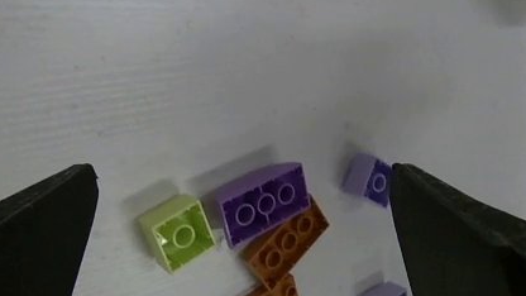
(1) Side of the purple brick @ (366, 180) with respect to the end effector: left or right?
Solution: right
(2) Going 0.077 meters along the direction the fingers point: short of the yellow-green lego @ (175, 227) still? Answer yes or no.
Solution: no
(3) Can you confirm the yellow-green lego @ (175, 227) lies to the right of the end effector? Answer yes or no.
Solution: no
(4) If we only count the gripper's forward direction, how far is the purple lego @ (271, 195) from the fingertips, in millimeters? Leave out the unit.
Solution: 76
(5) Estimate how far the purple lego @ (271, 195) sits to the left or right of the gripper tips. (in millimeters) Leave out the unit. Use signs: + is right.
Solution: +14
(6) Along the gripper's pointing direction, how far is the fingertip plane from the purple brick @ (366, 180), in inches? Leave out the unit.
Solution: 4
